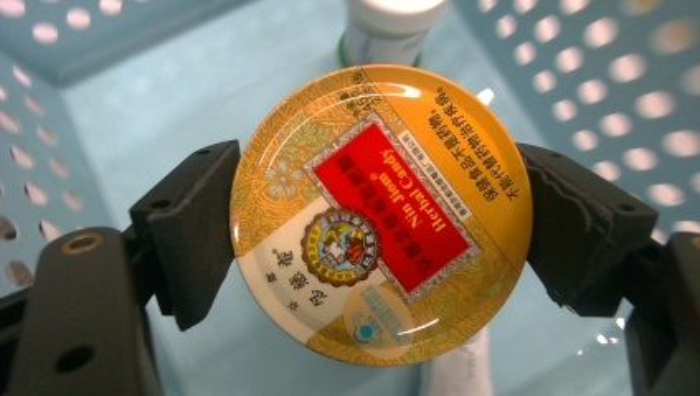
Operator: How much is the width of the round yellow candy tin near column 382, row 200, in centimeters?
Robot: Close to 6.4 centimeters.
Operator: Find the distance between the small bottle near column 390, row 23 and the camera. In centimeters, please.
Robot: Looks like 12.4 centimeters.
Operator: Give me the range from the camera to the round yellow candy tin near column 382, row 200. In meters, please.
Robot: It's about 0.076 meters away.
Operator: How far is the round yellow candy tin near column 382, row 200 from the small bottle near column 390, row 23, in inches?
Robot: About 3.1 inches, straight-line.
